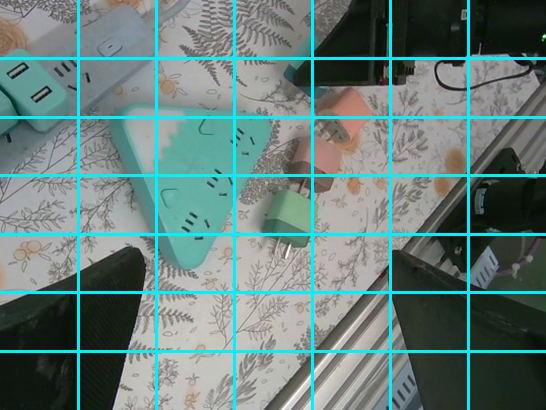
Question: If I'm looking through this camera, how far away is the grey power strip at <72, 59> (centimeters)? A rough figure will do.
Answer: 29 cm

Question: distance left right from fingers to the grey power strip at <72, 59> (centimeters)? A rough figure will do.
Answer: left: 14 cm

